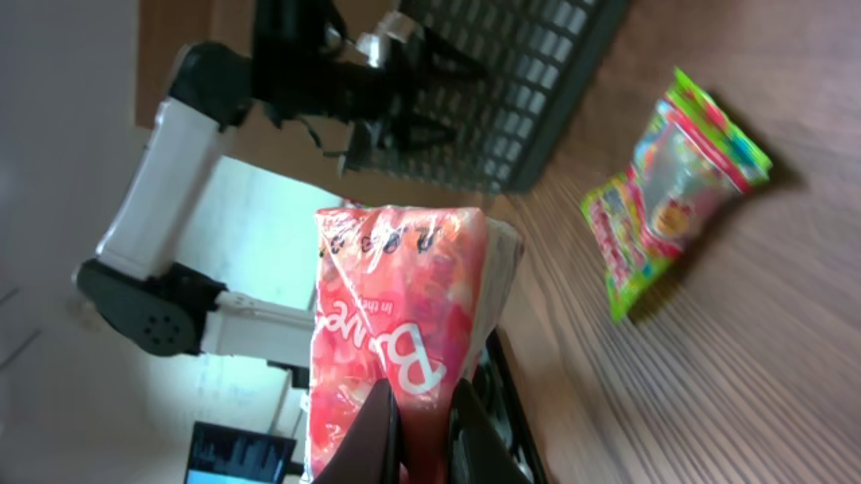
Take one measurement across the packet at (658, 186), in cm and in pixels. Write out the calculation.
True size ≈ 14.1 cm
Opposite edges: (599, 244), (727, 119)
Apparent size = √((727 - 599)² + (244 - 119)²) = 179 px
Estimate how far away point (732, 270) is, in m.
0.298
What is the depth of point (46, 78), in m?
2.174
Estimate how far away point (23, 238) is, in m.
2.433
